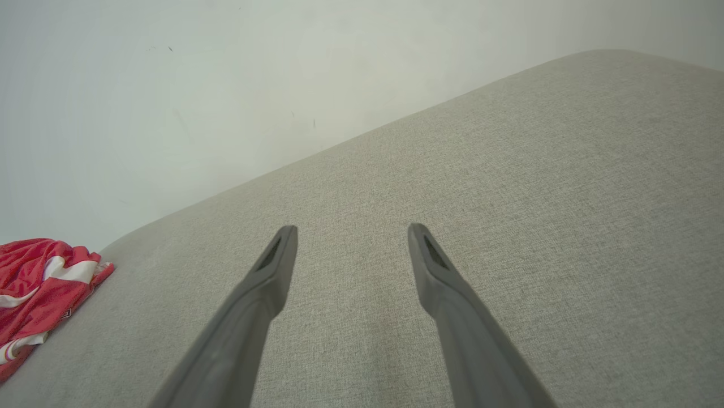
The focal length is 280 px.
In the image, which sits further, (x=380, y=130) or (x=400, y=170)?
(x=380, y=130)

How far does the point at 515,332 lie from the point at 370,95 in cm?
54.6

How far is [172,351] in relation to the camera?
243 millimetres

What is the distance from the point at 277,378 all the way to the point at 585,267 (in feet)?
0.697

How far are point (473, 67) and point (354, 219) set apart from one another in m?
0.479

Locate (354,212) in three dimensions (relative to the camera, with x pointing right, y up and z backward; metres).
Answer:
(-0.007, 0.013, -0.276)

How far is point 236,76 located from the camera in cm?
55.5

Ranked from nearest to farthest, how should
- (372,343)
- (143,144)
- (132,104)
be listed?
1. (372,343)
2. (132,104)
3. (143,144)

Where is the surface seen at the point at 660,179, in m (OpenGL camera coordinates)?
(0.206, 0.031, -0.179)

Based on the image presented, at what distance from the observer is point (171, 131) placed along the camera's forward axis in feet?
2.035

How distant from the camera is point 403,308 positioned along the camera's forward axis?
18.9 centimetres

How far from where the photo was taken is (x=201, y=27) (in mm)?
502

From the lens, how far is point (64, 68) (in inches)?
21.03

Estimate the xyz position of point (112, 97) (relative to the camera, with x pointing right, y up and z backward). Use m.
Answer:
(-0.541, 0.277, -0.571)

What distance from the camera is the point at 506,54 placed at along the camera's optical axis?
0.533m

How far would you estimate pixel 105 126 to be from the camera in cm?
60.9

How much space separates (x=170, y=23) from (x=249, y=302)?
2.186ft

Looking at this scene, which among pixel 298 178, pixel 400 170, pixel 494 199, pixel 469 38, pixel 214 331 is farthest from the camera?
pixel 469 38

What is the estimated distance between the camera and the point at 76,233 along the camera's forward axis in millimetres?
801

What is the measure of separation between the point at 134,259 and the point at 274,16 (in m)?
0.485

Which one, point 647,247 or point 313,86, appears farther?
point 313,86

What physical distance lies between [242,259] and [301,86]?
42.6cm

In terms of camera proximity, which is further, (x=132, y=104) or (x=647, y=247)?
(x=132, y=104)
